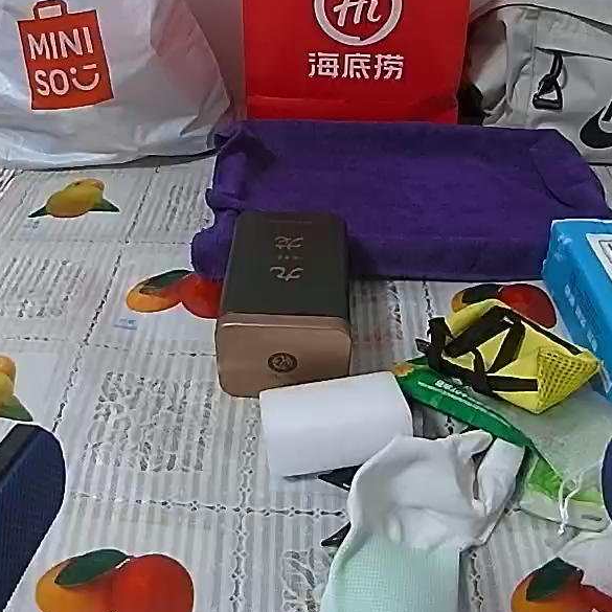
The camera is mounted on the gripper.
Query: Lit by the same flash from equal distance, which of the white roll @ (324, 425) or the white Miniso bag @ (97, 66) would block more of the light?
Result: the white Miniso bag
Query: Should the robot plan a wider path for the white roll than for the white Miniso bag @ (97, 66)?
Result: no
